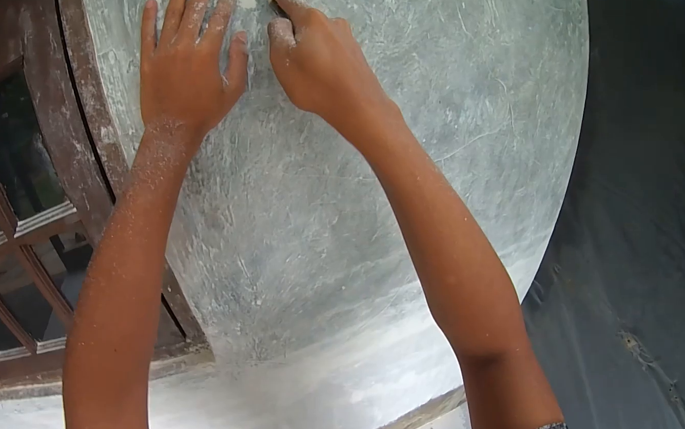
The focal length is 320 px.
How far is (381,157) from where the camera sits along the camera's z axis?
0.215 meters

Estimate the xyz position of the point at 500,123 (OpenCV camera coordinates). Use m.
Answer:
(0.273, -0.157, 0.473)

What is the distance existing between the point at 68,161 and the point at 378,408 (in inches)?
40.89

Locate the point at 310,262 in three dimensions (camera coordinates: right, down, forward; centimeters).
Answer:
(-4.4, 6.8, 44.1)

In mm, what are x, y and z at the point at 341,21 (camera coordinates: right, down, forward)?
(5, -156, 222)

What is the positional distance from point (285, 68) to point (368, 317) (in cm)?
47.2

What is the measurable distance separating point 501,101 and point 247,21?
0.399 meters

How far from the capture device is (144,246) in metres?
0.206

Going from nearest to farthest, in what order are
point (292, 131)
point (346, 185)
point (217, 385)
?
point (292, 131), point (346, 185), point (217, 385)

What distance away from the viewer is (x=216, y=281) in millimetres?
389

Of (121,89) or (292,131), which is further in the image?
(292,131)

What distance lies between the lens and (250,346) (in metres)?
0.481

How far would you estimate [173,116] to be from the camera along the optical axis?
9.35 inches

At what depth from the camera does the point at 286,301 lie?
461 mm

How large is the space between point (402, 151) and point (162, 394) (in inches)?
22.83

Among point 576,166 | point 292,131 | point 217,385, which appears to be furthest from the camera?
point 576,166

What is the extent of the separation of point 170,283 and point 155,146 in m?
0.245

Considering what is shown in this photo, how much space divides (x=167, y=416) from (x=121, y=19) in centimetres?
71.0

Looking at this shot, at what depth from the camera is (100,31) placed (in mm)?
193

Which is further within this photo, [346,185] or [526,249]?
[526,249]

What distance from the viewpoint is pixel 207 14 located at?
0.235 metres

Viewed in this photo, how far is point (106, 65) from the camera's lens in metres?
0.214
